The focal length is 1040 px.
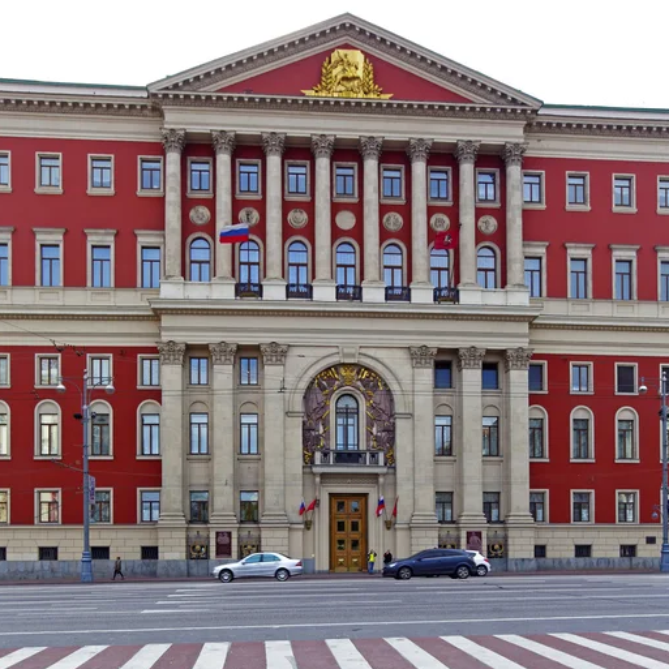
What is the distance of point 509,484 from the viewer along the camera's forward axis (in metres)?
59.2

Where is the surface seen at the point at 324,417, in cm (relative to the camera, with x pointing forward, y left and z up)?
(5847, 59, -470)

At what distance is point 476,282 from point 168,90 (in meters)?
20.5

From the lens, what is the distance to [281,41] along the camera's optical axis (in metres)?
58.3

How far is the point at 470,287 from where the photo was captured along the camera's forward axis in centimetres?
5946

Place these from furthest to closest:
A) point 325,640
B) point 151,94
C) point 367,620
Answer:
point 151,94 > point 367,620 > point 325,640

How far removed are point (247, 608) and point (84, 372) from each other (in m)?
30.7

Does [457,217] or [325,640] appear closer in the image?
[325,640]

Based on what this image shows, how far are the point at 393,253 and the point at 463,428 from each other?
35.7 ft

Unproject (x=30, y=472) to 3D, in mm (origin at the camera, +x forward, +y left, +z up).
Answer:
(57219, 16800, -7643)

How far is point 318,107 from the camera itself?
59199 mm

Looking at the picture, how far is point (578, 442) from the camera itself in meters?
61.5

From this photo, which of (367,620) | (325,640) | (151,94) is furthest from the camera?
(151,94)

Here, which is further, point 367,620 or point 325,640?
point 367,620

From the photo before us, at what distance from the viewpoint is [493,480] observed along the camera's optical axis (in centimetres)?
5974

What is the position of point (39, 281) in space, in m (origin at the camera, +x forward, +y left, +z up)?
(58.24, 16.54, 3.00)

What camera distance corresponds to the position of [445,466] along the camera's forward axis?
59370mm

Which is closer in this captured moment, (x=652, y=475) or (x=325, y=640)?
(x=325, y=640)

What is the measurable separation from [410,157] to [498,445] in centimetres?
1750

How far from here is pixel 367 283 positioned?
2317 inches

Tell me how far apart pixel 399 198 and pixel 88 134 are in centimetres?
1823

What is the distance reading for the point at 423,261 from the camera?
59.3m

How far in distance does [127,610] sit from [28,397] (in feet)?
100
